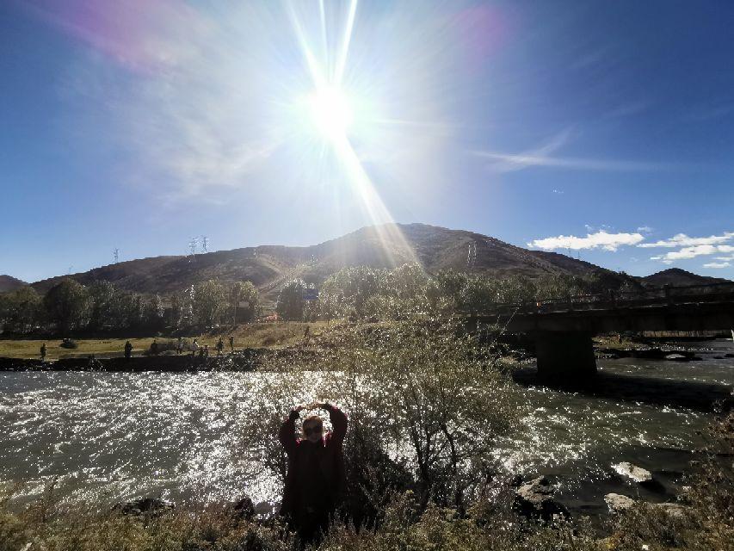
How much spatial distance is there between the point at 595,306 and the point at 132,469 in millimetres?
41307

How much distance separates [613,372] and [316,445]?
4883 centimetres

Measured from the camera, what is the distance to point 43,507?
26.5 feet

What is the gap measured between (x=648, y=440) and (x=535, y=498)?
11827mm

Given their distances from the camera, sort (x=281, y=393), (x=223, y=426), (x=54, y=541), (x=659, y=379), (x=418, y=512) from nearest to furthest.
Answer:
(x=54, y=541) < (x=418, y=512) < (x=281, y=393) < (x=223, y=426) < (x=659, y=379)

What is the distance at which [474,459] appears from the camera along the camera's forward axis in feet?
42.8

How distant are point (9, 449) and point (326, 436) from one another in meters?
22.5

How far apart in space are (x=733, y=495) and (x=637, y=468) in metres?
7.78

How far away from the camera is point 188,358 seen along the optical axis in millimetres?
66250

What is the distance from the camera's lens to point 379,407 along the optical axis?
12211 mm

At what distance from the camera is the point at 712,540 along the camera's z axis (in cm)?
633

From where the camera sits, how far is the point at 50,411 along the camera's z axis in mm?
30609

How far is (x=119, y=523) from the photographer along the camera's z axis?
316 inches

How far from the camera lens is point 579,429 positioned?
76.1 feet

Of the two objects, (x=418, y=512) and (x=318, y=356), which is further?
(x=318, y=356)

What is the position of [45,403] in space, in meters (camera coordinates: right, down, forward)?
(-26.86, 10.67, 34.06)

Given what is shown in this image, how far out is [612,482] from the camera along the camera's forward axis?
1545 centimetres

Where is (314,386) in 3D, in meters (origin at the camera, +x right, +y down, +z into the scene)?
(-1.68, 3.57, 13.08)

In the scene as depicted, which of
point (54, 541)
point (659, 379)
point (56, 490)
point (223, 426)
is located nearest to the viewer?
point (54, 541)

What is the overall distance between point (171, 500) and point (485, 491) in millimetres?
11386

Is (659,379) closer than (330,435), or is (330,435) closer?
(330,435)

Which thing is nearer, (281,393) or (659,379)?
(281,393)

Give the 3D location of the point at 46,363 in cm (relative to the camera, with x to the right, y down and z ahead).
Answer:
(-5065, 1396, 6456)
